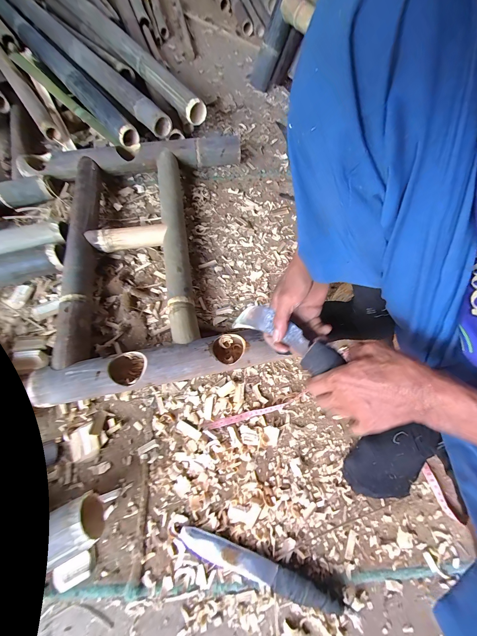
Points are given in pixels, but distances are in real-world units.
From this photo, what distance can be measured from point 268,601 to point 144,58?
4.643 feet

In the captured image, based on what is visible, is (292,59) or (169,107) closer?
(169,107)

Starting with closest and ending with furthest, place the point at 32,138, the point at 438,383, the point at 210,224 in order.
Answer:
the point at 438,383 < the point at 210,224 < the point at 32,138

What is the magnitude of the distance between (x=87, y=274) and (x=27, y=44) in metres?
0.989

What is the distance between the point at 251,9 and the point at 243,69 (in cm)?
31.6

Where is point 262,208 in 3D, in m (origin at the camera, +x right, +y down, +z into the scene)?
(0.071, -0.322, 0.707)

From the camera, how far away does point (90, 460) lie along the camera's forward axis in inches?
17.20

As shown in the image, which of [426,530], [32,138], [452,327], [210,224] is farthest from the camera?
[32,138]

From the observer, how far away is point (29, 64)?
0.774 meters

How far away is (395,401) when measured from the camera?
266mm

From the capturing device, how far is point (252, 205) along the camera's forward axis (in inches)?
27.82

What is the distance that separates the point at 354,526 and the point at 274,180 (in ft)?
2.812

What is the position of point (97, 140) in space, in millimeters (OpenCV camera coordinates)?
(-461, -581, 790)

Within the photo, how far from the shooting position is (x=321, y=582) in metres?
0.372

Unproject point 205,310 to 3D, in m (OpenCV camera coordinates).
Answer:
(-0.078, -0.018, 0.567)

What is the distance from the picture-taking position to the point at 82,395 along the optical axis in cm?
43.4

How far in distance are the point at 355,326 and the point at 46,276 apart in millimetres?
684

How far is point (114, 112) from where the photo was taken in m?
0.695

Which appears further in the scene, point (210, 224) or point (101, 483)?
point (210, 224)

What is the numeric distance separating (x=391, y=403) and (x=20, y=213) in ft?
3.012

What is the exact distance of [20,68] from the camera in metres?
0.783

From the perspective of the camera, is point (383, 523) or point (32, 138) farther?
point (32, 138)

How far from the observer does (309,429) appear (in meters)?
0.466
